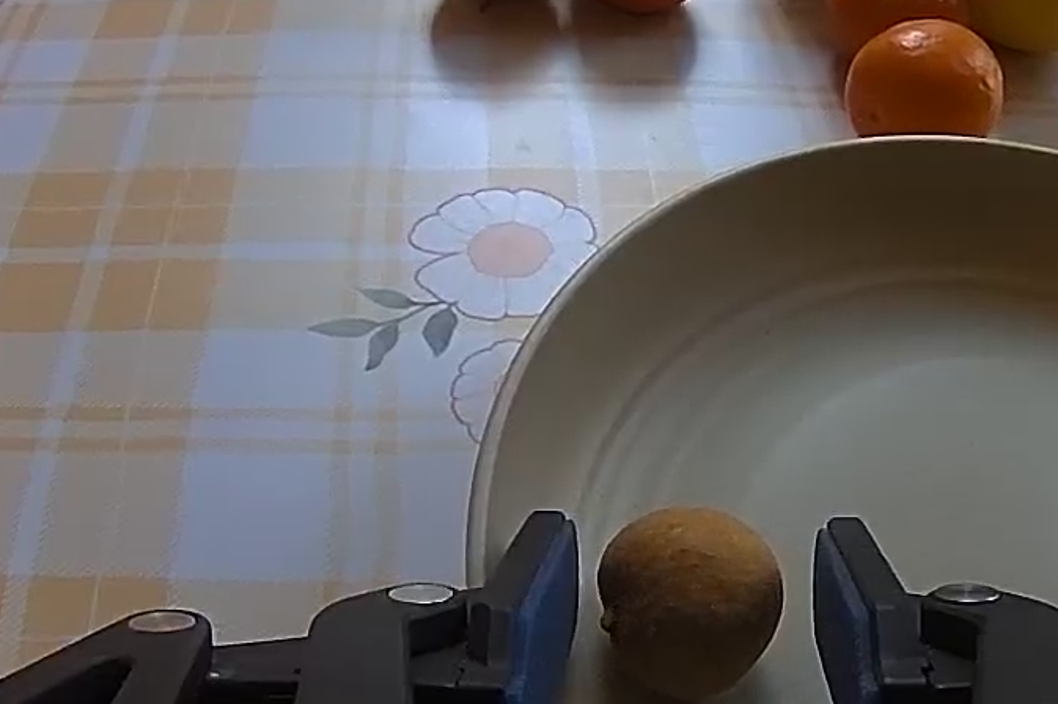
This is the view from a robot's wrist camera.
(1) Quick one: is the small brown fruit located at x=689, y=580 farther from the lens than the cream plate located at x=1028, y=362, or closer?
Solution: closer
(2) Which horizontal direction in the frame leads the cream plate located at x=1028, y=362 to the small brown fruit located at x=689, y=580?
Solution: left
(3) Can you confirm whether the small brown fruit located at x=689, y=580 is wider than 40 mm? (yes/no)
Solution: no
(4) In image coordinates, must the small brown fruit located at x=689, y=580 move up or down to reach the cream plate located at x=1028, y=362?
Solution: up
